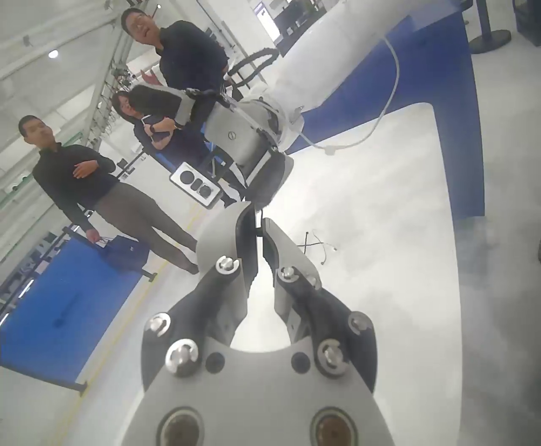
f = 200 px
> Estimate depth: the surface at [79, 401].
2.03 meters
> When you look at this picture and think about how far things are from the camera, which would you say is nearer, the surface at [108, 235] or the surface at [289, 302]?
the surface at [289, 302]
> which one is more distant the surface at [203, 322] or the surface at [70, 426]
the surface at [70, 426]
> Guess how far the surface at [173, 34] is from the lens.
1.20 meters
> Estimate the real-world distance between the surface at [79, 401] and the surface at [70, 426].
0.25 meters
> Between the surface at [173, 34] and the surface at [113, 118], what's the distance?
5.36 meters
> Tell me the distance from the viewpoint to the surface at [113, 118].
5.08 meters
